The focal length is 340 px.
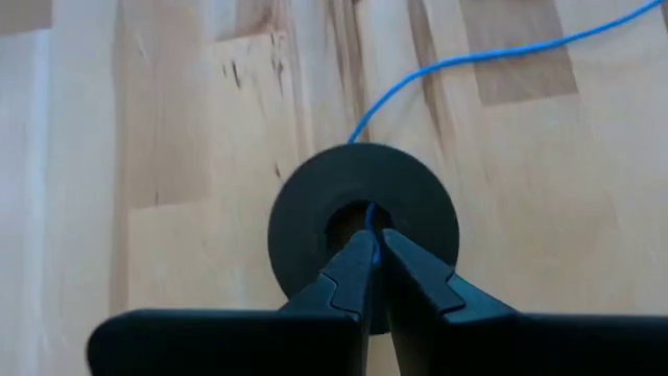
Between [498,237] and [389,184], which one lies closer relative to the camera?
[389,184]

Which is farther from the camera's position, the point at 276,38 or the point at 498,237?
the point at 276,38

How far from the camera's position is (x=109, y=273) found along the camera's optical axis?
16.1 centimetres

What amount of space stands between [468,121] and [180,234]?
0.147 meters

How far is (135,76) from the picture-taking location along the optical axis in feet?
0.585

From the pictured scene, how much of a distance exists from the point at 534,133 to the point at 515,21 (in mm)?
57

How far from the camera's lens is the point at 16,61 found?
187 millimetres

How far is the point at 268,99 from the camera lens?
0.169 meters

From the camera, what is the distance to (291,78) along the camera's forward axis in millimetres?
169

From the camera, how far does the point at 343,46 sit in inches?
6.68

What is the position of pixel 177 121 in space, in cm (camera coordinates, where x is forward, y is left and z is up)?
(17.1, 8.1, 3.6)

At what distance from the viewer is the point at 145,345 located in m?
0.035

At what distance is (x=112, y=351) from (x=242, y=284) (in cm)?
12.4

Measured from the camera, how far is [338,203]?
0.385 ft

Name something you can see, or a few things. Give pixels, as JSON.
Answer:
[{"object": "blue wire", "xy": [470, 59]}, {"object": "black spool", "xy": [357, 224]}]

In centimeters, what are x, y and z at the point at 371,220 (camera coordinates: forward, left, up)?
(12.0, -1.2, -1.0)

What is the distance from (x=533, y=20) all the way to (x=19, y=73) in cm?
27.3

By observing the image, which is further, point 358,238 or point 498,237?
point 498,237
